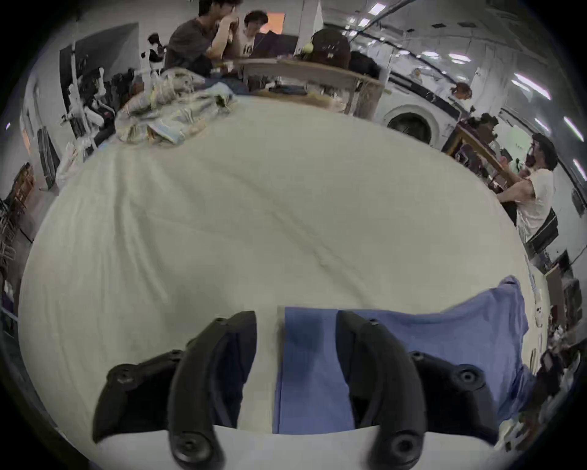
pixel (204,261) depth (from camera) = 15.4 cm
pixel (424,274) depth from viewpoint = 18.2 cm
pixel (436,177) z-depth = 35.8 cm
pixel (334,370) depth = 11.6 cm
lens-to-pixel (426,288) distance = 17.1 cm
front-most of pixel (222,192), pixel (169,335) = pixel (169,335)
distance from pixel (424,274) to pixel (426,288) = 2.0 cm
